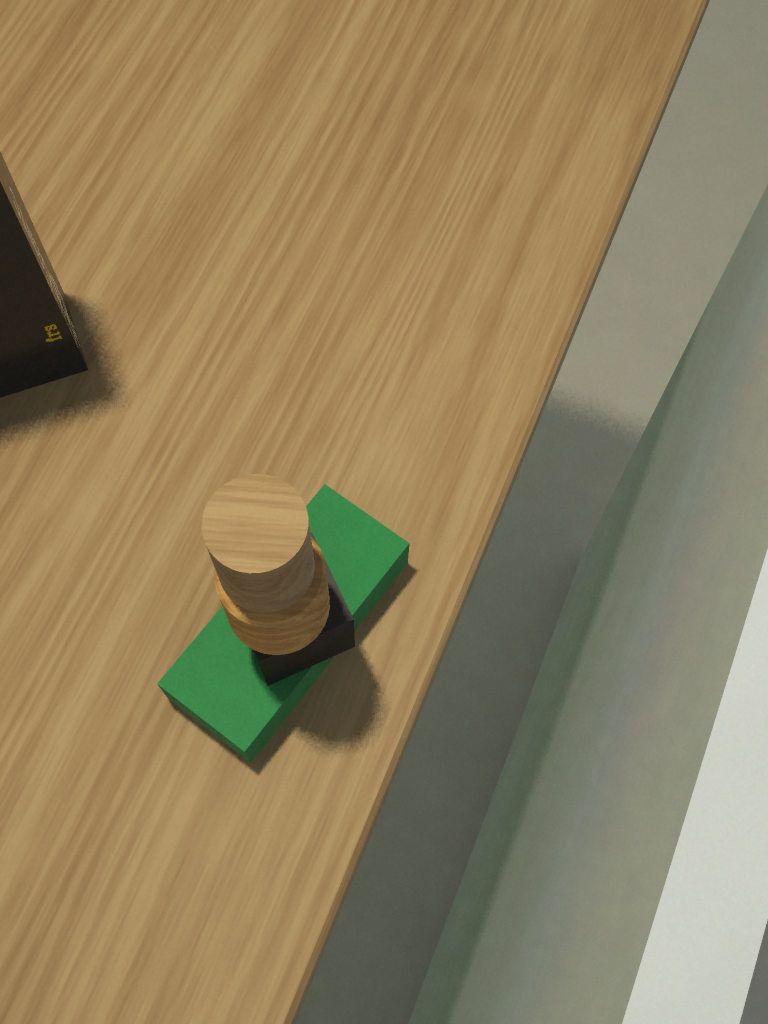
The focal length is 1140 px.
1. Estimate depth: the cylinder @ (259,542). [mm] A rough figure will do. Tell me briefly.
Its depth is about 281 millimetres.
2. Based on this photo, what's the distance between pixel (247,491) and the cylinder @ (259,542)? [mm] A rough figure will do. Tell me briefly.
My estimate is 14 millimetres.
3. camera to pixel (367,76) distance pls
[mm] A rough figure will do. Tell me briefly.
That's 482 millimetres.
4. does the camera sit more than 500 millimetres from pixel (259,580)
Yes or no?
No.
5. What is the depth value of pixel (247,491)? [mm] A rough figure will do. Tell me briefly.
I'd say 286 millimetres.
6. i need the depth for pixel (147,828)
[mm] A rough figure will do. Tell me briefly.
Pixel (147,828) sits about 365 millimetres away.
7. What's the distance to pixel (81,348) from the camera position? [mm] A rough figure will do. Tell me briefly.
That's 429 millimetres.
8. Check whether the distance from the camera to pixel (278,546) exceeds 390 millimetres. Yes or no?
No.
